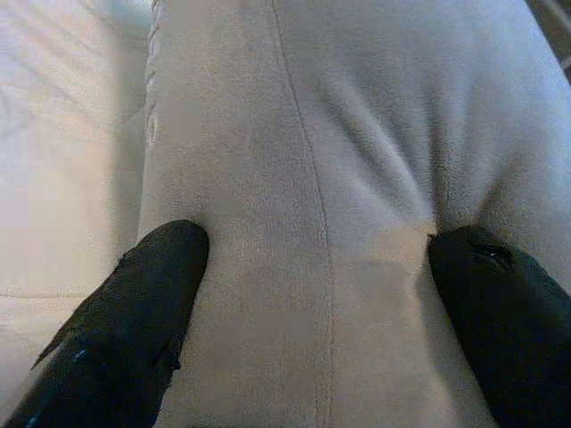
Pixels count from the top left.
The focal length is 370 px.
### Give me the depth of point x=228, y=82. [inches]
4.3in.

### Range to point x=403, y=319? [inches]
3.4in.

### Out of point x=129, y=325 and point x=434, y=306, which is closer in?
Point x=129, y=325.

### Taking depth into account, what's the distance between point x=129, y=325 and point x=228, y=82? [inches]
3.0in.

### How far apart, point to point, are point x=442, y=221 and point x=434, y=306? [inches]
1.0in.

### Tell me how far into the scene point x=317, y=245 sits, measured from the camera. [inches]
3.6in.

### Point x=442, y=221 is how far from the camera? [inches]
3.9in.

